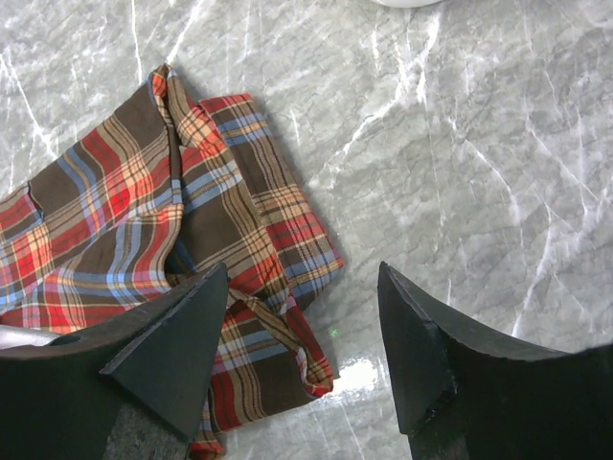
Horizontally, the plaid cloth at pixel (x=179, y=186) is offset from the gripper to the left.
The forward offset of the plaid cloth at pixel (x=179, y=186) from the gripper's fingertips along the approach axis is 0.133 m.
